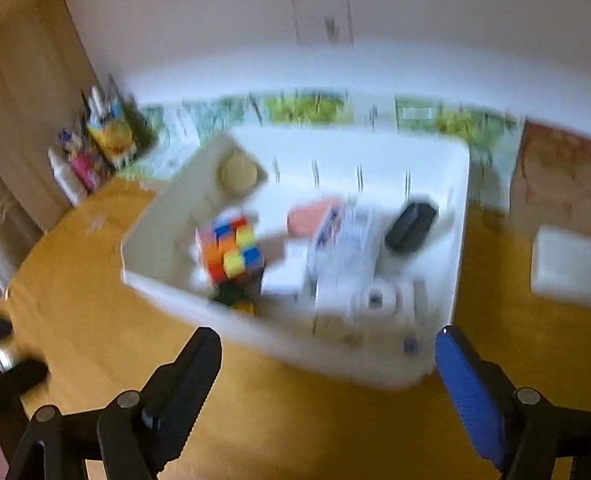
Estimate the depth separation of the surface at x=80, y=132 relative to the surface at x=499, y=227. Report lengths in inches.
Answer: roughly 9 inches
What's the distance from my viewpoint to the surface at x=176, y=379 in inches?
Answer: roughly 3 inches
Please tell me the depth of the surface at x=328, y=423 as seen from the camera. Report lengths in inches.
Answer: roughly 9 inches
Need to know the nearer one: the surface at x=105, y=174 or the surface at x=535, y=140.
Answer: the surface at x=535, y=140
camera to the surface at x=155, y=212 distance pls
Report lengths in inches.
Answer: roughly 13 inches
Based on this photo, what's the distance between the surface at x=499, y=227 and the surface at x=535, y=140 in inches?
Answer: roughly 4 inches
